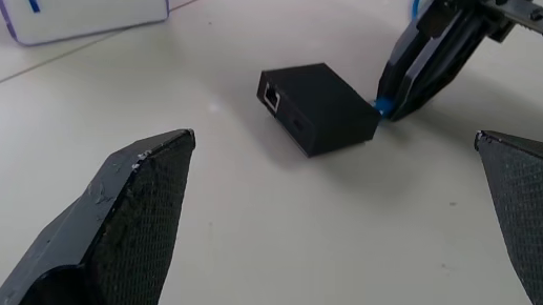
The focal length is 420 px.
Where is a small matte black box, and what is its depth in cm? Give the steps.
Position in the image: (320, 109)
Edge pixels: (278, 69), (353, 144)
Apparent size = √((353 − 278)² + (144 − 69)²) = 106 px
Actual size ≈ 5.6 cm
Depth = focal length × actual size ÷ apparent size = 420 × 5.6 ÷ 106 = 22.2 cm
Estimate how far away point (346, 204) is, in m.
0.188
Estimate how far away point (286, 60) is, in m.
0.253
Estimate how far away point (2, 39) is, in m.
0.244
